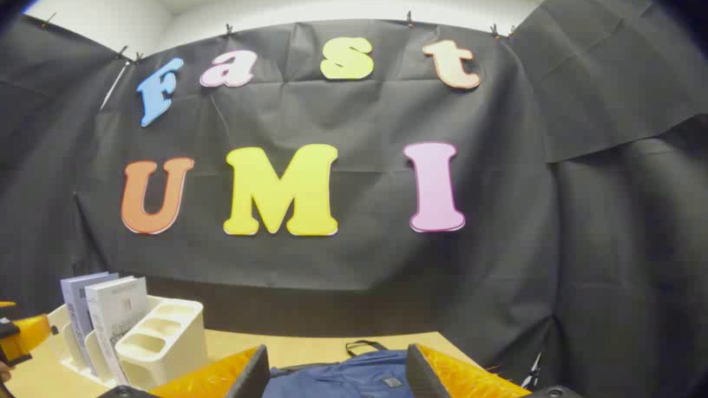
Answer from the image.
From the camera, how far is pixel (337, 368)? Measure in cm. Roughly 44.9 centimeters.
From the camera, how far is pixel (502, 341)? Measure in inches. Roughly 28.1 inches.
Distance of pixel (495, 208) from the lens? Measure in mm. Roughly 827 millimeters.
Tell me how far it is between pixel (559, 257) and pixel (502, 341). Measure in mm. Roughly 381 millimeters.
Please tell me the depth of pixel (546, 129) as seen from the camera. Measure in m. Roughly 0.832 meters.
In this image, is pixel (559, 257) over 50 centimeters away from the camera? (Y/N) Y.
